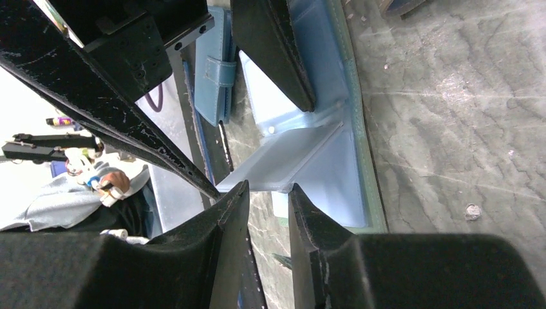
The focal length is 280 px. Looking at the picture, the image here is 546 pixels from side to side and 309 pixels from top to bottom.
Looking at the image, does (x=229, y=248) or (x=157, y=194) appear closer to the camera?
(x=229, y=248)

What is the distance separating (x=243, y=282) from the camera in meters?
0.334

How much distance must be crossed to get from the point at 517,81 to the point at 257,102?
0.166 meters

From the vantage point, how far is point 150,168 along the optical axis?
759 mm

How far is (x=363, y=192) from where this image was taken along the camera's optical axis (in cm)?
15.6

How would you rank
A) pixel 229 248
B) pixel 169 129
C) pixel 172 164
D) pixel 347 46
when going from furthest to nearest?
pixel 169 129 > pixel 347 46 > pixel 172 164 > pixel 229 248

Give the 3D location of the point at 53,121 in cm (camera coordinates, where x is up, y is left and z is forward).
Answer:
(26.4, 186.5, 229.1)

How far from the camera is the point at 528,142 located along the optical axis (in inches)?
3.80

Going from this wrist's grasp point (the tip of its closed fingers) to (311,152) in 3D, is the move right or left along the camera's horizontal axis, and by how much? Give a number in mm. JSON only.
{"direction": "right", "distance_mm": 23}

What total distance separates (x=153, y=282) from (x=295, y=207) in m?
0.065

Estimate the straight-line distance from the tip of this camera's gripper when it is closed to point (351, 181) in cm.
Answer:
5.0

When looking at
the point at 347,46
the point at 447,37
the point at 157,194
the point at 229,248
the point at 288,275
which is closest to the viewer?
the point at 229,248

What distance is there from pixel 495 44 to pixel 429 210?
0.241 ft

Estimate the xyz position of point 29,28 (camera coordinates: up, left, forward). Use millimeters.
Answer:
(39, 77, 86)

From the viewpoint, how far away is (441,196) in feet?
0.409

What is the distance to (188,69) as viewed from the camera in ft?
1.207

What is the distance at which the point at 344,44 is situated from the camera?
0.153 meters

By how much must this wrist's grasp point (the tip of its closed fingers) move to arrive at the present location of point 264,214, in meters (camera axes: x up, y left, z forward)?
(-0.040, 0.007, 0.116)

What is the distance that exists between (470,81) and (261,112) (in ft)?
0.483

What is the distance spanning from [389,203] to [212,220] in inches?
3.91

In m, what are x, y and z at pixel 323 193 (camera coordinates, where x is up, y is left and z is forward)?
(-0.026, -0.029, 0.180)

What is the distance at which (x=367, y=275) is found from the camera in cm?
3.0

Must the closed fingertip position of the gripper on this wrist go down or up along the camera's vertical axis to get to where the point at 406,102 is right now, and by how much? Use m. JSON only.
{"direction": "up", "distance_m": 0.043}

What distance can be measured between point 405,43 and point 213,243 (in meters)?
0.119

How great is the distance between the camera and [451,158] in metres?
0.119

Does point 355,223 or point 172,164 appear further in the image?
point 355,223

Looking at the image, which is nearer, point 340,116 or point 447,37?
point 447,37
